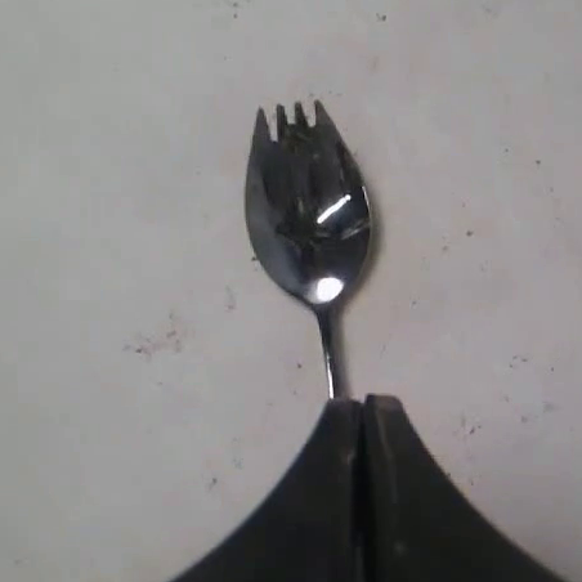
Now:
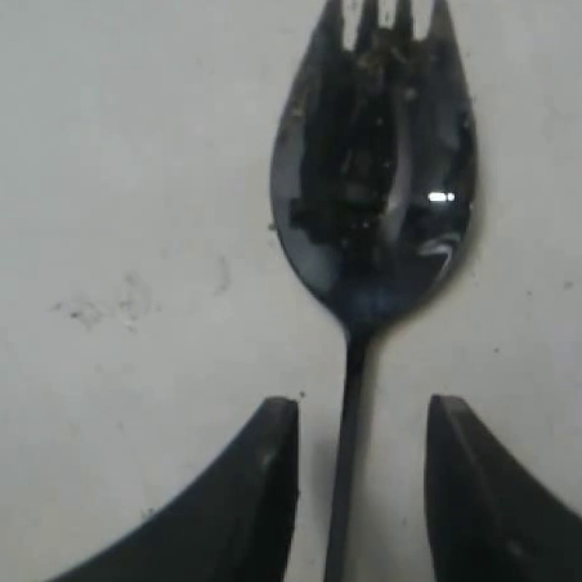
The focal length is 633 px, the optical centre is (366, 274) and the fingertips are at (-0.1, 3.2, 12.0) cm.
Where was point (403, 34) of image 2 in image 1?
[303, 125]
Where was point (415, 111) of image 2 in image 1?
[320, 165]
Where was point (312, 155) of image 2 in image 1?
[269, 206]
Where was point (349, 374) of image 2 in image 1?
[324, 341]
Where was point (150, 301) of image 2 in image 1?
[186, 328]
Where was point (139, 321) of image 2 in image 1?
[182, 343]
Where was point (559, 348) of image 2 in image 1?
[452, 290]
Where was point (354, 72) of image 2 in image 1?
[282, 152]
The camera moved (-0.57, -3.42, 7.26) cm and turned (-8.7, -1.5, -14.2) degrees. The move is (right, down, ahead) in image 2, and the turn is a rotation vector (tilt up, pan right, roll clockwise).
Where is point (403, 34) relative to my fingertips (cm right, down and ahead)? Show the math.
Match in image 1: (303, 125)
Lens distortion: small
With the camera's turn undone = (303, 125) rotated by (8.7, 1.5, 14.2) degrees = (369, 11)
Parallax in x = 369 - 403 = -34 px
Pixels from centre = 369 - 366 = 3 px
Depth = (focal length * move right - pixels from centre * move ahead) / parallax = (633 * (-0.57) - 3 * 7.26) / (-34) = (-360.81 - 21.78) / (-34) = -382.59 / (-34) = 11.3 cm
Right of the camera = (x - centre x) * depth / focal length = (403 - 366) * 11.3 / 633 = 0.7 cm
Down from the camera = (y - centre y) * depth / focal length = (34 - 274) * 11.3 / 633 = -4.3 cm
From the fingertips = (right, down, depth) - fingertips = (0.7, -4.3, 11.3) - (-0.1, 3.2, 12.0) = (0.8, -7.5, -0.7) cm
Between the fingers? no
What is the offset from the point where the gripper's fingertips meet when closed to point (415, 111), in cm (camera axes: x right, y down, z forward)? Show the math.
Match in image 1: (320, 165)
Lens distortion: small
With the camera's turn undone = (320, 165) rotated by (8.7, 1.5, 14.2) degrees = (376, 57)
Parallax in y = 57 - 111 = -54 px
Pixels from centre = 57 - 274 = -217 px
Depth = (focal length * move down - pixels from centre * move ahead) / parallax = (633 * (-3.42) - (-217) * 7.26) / (-54) = (-2164.86 - (-1575.42)) / (-54) = -589.44 / (-54) = 10.9 cm
Right of the camera = (x - centre x) * depth / focal length = (415 - 366) * 10.9 / 633 = 0.8 cm
Down from the camera = (y - centre y) * depth / focal length = (111 - 274) * 10.9 / 633 = -2.8 cm
From the fingertips = (right, down, depth) - fingertips = (0.8, -2.8, 10.9) - (-0.1, 3.2, 12.0) = (0.9, -6.0, -1.1) cm
Between the fingers? no
